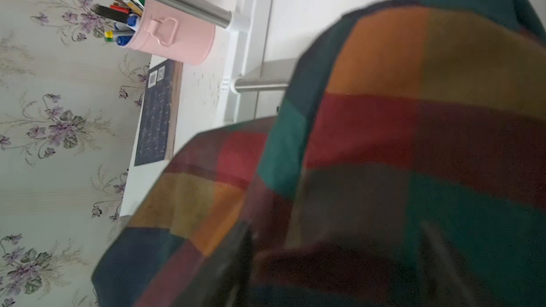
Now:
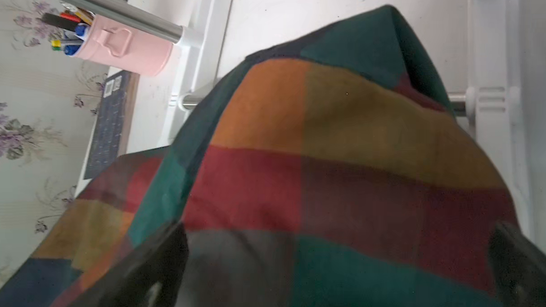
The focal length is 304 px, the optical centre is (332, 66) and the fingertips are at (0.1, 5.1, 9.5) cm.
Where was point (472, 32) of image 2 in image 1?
out of view
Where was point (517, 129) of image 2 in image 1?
out of view
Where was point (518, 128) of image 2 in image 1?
out of view
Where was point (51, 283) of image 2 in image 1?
[151, 250]
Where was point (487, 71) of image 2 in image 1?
out of view
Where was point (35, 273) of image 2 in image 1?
[134, 241]
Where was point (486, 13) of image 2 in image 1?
out of view
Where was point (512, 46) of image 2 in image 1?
out of view
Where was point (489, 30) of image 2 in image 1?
out of view
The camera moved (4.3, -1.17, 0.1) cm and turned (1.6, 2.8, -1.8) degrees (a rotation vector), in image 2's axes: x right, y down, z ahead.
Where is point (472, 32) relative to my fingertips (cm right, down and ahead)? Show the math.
Same point in image 1: out of view, so can't triangulate
Depth ~ 20.7 cm
Right of the camera ~ 9.5 cm
Down from the camera ~ -2.1 cm
Offset = (right, down, depth) - fingertips = (9.5, -2.1, 20.7) - (0.1, 5.1, 9.5) = (9.4, -7.2, 11.2) cm
Is that point where the fingertips would close? no
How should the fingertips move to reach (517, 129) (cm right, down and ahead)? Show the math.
Same point in image 1: out of view, so can't triangulate
Depth ~ 18.0 cm
Right of the camera ~ 11.0 cm
Down from the camera ~ 3.5 cm
Offset = (right, down, depth) - fingertips = (11.0, 3.5, 18.0) - (0.1, 5.1, 9.5) = (10.9, -1.6, 8.5) cm
Is that point where the fingertips would close? no
